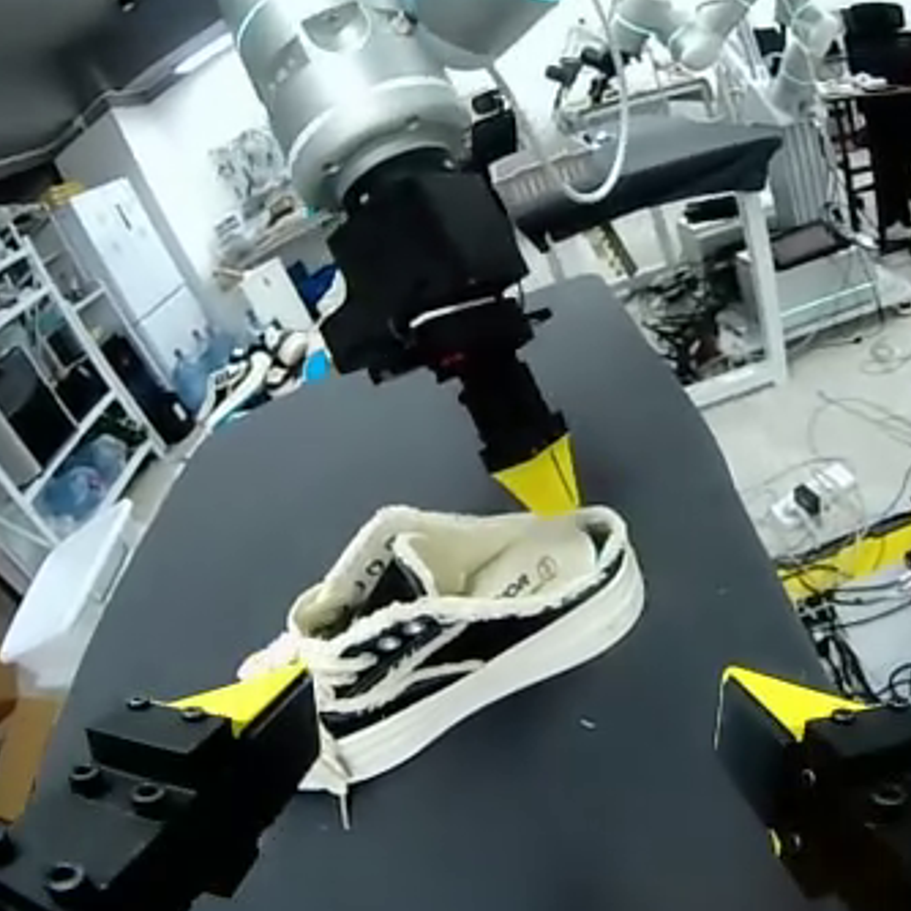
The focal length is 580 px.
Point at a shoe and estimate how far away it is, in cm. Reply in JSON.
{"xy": [445, 612], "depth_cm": 24.7}
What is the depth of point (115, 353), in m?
3.10
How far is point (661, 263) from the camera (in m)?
2.23
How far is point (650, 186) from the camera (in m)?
1.20
